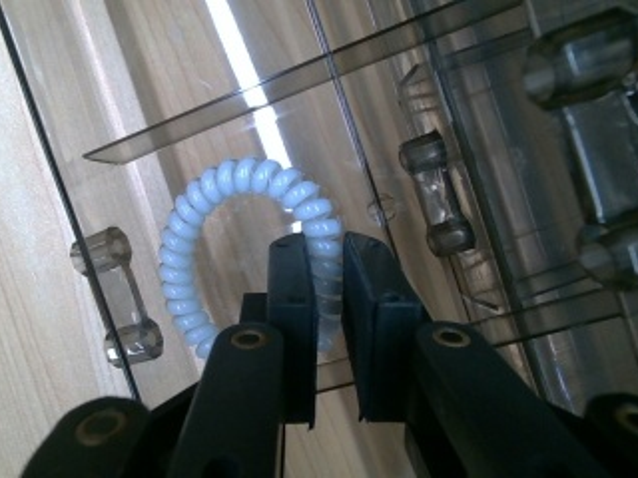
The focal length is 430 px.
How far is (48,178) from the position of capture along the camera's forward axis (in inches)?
5.43

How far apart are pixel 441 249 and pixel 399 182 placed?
0.099ft

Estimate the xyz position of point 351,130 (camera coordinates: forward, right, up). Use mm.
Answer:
(144, 11, 36)

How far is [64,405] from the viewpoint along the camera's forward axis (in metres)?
0.141

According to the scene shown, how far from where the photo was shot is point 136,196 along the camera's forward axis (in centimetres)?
14.0

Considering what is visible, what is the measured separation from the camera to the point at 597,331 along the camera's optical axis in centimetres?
15.4

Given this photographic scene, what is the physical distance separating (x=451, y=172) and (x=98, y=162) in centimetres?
11.2

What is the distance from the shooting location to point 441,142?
4.84 inches

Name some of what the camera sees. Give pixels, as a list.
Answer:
- pale blue coiled hair tie (210,210)

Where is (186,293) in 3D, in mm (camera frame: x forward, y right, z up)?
(95, -30, -12)

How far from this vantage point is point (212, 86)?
141 mm

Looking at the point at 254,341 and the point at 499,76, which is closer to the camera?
the point at 254,341

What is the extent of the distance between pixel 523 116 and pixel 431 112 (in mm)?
31

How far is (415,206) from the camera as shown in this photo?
0.477ft

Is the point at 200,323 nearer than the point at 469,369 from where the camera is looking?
No

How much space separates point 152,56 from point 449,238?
0.110 m

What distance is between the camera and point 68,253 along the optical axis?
0.138 m

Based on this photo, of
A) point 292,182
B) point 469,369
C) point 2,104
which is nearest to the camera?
point 469,369
